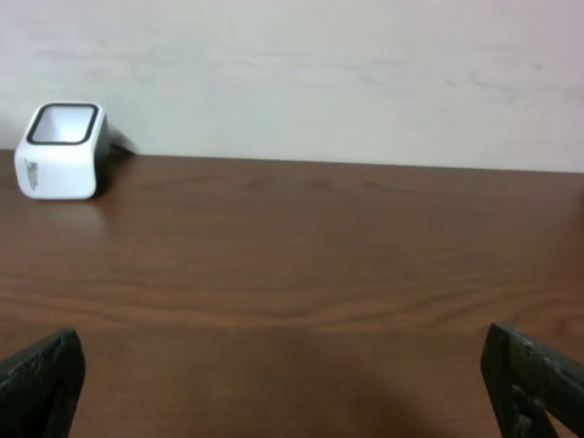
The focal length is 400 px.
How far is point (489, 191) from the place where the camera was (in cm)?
57.2

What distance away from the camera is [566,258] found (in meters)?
0.440

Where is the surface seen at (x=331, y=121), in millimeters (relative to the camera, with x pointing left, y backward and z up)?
(-57, -577, 142)

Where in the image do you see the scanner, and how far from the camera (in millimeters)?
(61, 149), 433 millimeters

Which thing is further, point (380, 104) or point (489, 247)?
point (380, 104)

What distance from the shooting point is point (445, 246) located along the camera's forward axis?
0.442m

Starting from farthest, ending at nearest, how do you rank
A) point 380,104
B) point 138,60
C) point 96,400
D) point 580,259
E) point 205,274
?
point 380,104, point 138,60, point 580,259, point 205,274, point 96,400

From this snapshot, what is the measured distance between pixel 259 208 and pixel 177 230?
4.14 inches

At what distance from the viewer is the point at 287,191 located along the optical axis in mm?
526

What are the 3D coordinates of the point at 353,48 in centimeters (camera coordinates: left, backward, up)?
(-8.1, -52.6, 22.7)

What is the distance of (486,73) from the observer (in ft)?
1.820

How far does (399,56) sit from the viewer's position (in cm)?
53.5

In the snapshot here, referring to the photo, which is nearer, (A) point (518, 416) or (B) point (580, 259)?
(A) point (518, 416)

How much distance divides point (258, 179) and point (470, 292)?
30.1 centimetres

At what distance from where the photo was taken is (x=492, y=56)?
0.544 meters

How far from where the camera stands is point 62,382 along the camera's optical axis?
8.8 centimetres

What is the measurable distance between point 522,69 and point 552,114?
0.301 feet

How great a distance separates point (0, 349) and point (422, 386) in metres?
0.308
